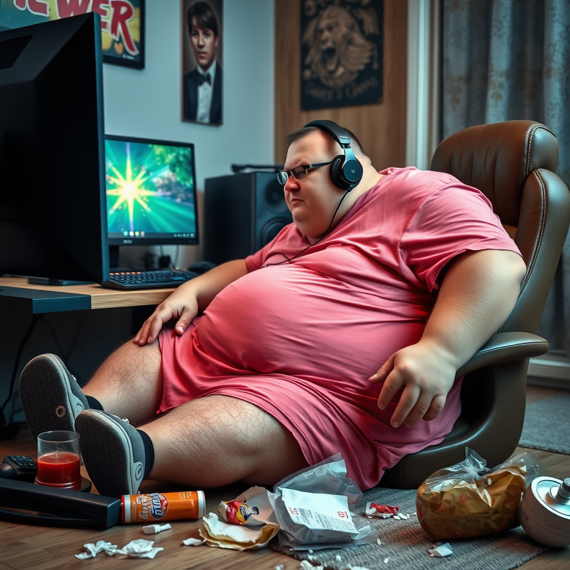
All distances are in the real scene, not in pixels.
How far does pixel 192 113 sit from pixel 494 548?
82.0 inches

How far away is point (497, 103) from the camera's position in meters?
2.58

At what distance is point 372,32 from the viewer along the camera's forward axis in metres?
2.82

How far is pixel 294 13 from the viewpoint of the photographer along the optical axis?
3.04 m

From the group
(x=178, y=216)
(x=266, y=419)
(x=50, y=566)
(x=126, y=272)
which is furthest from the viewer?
(x=178, y=216)

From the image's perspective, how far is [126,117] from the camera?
2.49 meters

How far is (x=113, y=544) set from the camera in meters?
1.14

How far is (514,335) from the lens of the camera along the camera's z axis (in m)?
1.41

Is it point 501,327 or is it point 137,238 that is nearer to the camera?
point 501,327

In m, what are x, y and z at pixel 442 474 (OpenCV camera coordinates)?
(0.30, 0.36, 1.24)

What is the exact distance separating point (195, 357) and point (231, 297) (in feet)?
0.57

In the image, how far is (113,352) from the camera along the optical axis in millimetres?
1604

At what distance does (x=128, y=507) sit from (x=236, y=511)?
20cm

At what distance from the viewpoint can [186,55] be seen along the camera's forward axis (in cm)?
268

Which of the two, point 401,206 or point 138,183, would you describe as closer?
point 401,206

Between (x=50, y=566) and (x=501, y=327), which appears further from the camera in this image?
(x=501, y=327)

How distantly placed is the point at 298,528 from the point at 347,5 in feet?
7.96

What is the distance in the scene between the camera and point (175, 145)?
2.39m

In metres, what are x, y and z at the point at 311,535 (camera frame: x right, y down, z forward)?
(0.05, 0.44, 1.14)

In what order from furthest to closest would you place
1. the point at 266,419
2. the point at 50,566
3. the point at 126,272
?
the point at 126,272, the point at 266,419, the point at 50,566

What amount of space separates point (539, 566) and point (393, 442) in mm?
367

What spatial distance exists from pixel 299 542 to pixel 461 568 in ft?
0.90

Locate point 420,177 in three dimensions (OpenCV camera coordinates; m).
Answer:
(0.32, -0.25, 1.54)
